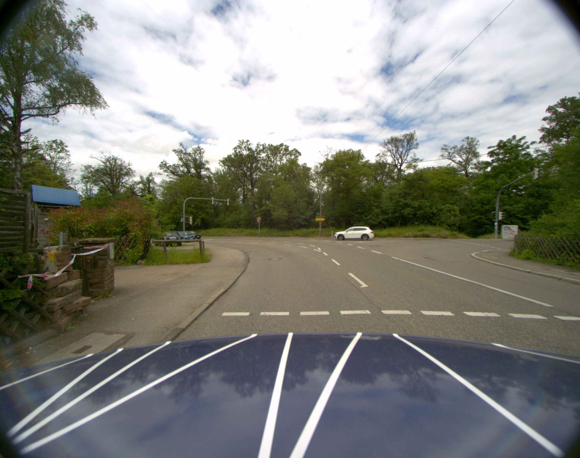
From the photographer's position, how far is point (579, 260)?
756 cm

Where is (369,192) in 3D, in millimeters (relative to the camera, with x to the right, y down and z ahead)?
(12281, -6080, 31995)

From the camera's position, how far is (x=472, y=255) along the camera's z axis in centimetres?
1245

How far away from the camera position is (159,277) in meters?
6.61

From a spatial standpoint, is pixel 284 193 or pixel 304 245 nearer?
pixel 304 245

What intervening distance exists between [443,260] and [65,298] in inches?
529

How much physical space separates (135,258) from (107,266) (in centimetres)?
384

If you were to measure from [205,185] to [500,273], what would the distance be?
180 ft

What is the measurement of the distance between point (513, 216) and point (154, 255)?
37307mm

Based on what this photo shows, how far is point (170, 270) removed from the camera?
7.71 metres

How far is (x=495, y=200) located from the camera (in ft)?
83.2

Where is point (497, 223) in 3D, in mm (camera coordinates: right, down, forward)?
(25930, -921, 25545)

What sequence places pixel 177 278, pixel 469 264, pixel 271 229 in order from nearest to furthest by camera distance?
pixel 177 278 → pixel 469 264 → pixel 271 229

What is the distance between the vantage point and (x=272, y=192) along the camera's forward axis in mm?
40760

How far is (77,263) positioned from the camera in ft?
12.6

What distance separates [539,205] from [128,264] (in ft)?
129

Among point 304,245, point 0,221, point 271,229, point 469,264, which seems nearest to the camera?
point 0,221

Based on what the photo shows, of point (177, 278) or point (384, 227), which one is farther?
point (384, 227)

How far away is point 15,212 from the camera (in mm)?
2410

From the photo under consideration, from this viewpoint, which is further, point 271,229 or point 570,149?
point 271,229

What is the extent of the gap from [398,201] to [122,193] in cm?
7006

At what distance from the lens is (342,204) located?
3183 centimetres

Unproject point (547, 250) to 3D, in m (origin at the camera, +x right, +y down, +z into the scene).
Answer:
(10.75, 0.80, 8.55)
